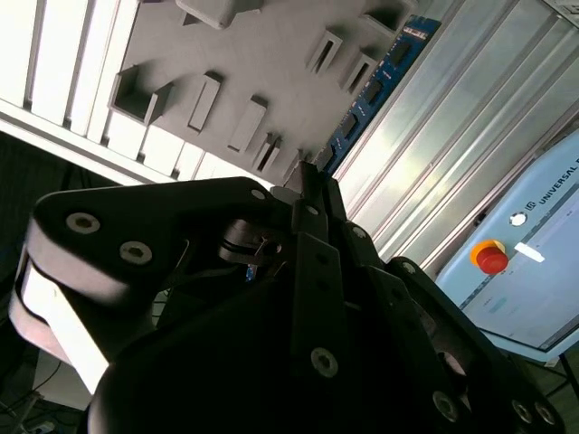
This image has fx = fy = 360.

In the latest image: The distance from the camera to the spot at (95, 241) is 7.0 cm.
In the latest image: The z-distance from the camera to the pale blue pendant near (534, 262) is 40.5 cm.
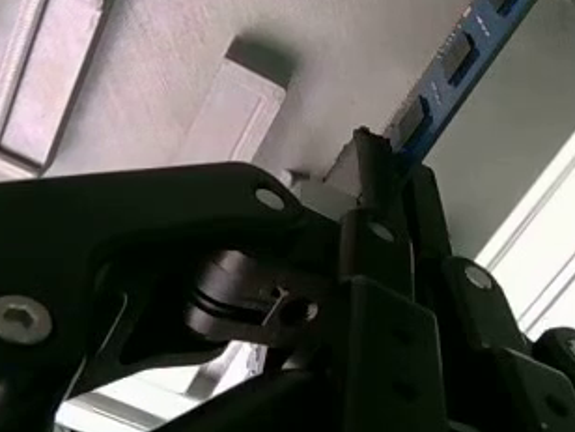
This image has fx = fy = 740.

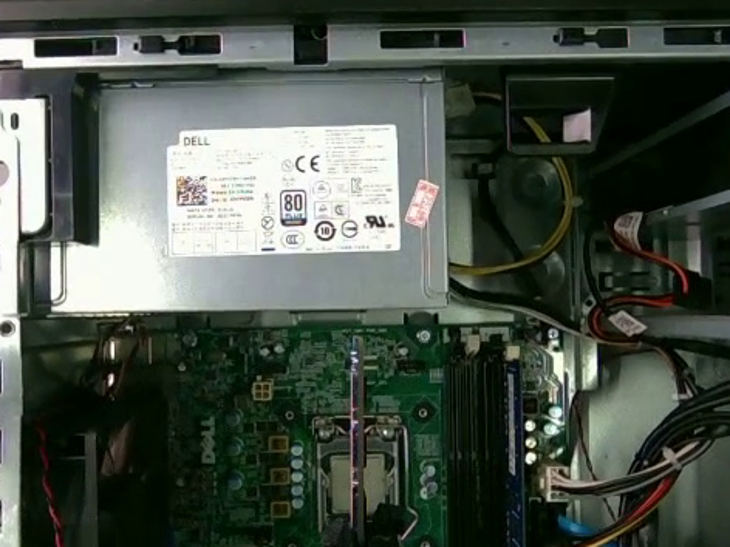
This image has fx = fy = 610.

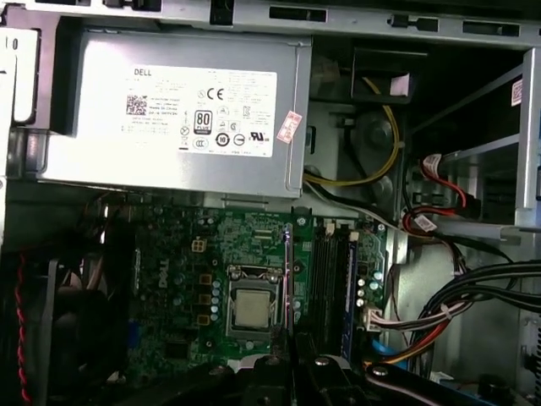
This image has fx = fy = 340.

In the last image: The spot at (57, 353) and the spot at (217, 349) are 15.0 cm apart.
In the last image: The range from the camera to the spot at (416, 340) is 25.9 cm.
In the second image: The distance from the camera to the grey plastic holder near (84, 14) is 17.8 cm.
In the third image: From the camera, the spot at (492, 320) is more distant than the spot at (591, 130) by 13.9 cm.
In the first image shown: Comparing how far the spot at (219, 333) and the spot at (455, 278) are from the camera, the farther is the spot at (455, 278).
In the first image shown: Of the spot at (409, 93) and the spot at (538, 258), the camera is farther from the spot at (538, 258).
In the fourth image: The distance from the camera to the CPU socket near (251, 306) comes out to 30.0 cm.
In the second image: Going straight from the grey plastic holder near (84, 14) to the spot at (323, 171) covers 7.3 cm.
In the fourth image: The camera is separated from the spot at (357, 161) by 31.5 cm.
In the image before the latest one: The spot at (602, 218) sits 35.0 cm from the camera.
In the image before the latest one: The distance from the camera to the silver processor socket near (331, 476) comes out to 33.2 cm.
